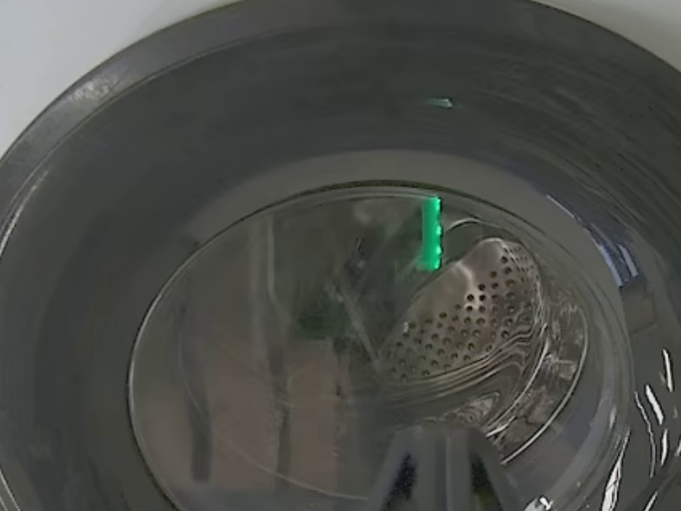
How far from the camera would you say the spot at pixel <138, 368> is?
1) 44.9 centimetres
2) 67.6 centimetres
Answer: 1) 44.9 centimetres
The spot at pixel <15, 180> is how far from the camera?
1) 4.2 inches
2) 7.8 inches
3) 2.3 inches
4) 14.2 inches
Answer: 4) 14.2 inches
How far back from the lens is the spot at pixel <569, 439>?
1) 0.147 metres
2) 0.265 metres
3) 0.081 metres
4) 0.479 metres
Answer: 4) 0.479 metres
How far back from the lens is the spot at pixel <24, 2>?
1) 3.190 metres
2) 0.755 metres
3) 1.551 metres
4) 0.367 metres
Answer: 4) 0.367 metres
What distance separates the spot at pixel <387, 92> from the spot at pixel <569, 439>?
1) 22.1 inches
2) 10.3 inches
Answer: 2) 10.3 inches
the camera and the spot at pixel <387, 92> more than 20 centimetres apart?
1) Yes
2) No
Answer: 1) Yes
